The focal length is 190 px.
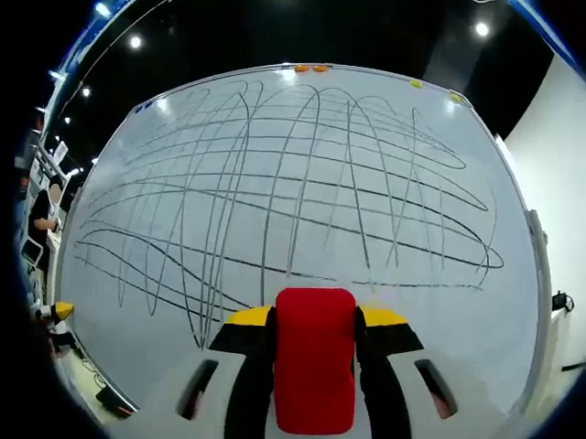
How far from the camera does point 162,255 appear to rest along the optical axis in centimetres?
15.5

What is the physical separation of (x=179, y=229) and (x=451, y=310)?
0.886 feet

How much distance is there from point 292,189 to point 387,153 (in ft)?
0.381

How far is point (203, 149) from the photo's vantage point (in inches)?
8.19

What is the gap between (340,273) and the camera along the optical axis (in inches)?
5.63

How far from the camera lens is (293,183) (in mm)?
178

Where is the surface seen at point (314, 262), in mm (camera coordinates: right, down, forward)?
(3, 32, 147)

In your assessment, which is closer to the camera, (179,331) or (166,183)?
(179,331)

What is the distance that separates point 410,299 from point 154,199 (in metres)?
0.294

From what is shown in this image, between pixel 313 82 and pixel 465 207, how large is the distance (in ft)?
0.998

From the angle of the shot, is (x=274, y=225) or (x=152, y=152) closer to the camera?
(x=274, y=225)

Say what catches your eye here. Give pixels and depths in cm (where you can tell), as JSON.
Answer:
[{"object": "person", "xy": [42, 215]}, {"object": "red rectangular eraser", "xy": [315, 357], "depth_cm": 8.8}, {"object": "large white whiteboard", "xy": [303, 209], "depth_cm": 16.6}]

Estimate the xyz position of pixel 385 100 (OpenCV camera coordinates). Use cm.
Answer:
(12.4, -20.0, 25.4)

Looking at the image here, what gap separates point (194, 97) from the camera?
284 mm

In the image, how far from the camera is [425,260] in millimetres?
143

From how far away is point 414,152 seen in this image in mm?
200

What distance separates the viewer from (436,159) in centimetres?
19.7

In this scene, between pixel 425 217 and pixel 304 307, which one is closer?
pixel 304 307
